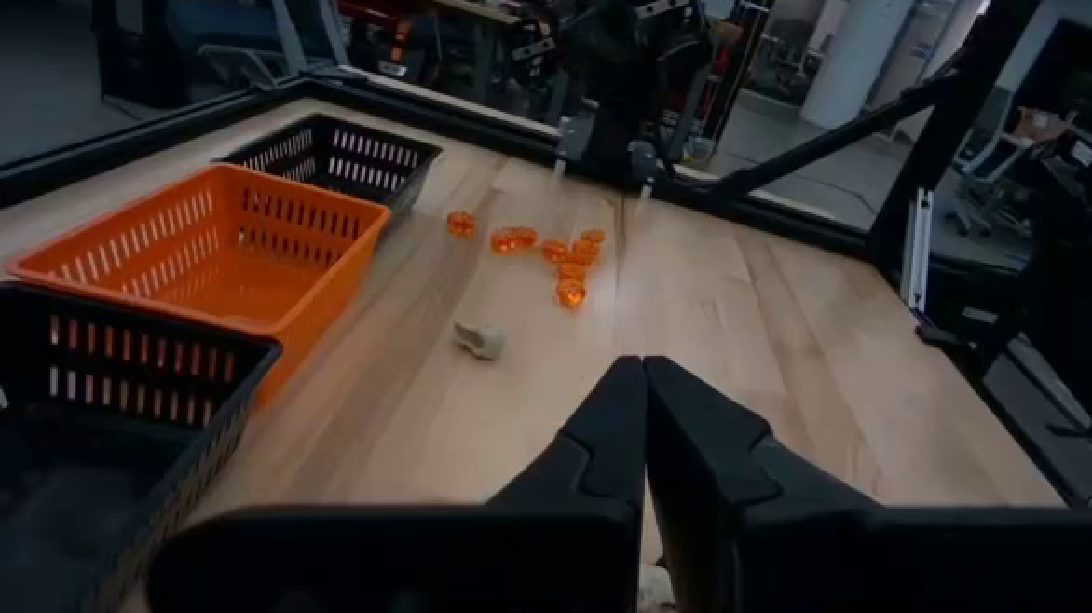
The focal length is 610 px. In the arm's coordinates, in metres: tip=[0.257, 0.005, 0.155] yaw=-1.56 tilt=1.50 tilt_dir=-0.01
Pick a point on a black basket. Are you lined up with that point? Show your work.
Black basket: pixel (125, 381)
Spot straight below the gripper: below the picture
Offset right in the picture: about -0.186 m
Offset up in the picture: about 0.124 m
Picture right, in the arm's axes = (cos(yaw), sin(yaw)) = (cos(-1.56), sin(-1.56)) = (0.011, -1.000)
Picture up, in the arm's axes = (-sin(yaw), cos(yaw)) = (1.000, 0.011)
Move = offset right * picture right + offset up * picture up = -0.186 * (0.011, -1.000) + 0.124 * (1.000, 0.011) = (0.122, 0.187) m
New position = tip + move = (0.257, 0.005) + (0.122, 0.187) = (0.379, 0.192) m
Distance to move = sqrt(0.122^2 + 0.187^2) = 0.223 m
Lined up (within 0.02 m)? 0.223 >= 0.02, so no
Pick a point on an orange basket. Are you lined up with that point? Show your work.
Orange basket: pixel (237, 252)
Spot straight below the gripper: below the picture
Offset right in the picture: about -0.217 m
Offset up in the picture: about 0.269 m
Picture right, in the arm's axes = (cos(yaw), sin(yaw)) = (cos(-1.56), sin(-1.56)) = (0.011, -1.000)
Picture up, in the arm's axes = (-sin(yaw), cos(yaw)) = (1.000, 0.011)
Move = offset right * picture right + offset up * picture up = -0.217 * (0.011, -1.000) + 0.269 * (1.000, 0.011) = (0.267, 0.220) m
New position = tip + move = (0.257, 0.005) + (0.267, 0.220) = (0.524, 0.225) m
Distance to move = sqrt(0.267^2 + 0.220^2) = 0.346 m
Lined up (within 0.02 m)? 0.346 >= 0.02, so no
